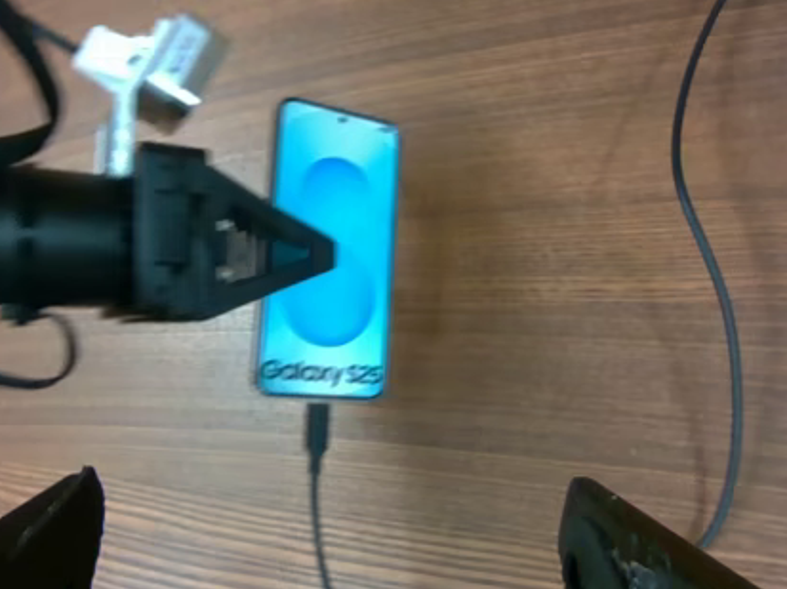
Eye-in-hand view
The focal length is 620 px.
The side-to-side move that centers the gripper on the phone located at [322, 353] is 0.5 cm left.
The along-axis distance from the fingertips to the phone located at [322, 353] works out to 18.6 cm.
